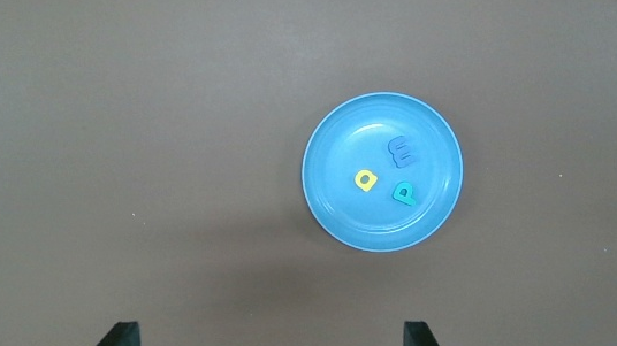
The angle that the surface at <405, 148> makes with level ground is 1°.
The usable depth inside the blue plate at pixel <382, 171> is 17mm.
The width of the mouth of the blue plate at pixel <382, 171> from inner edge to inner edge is 185mm.
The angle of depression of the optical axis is 83°.
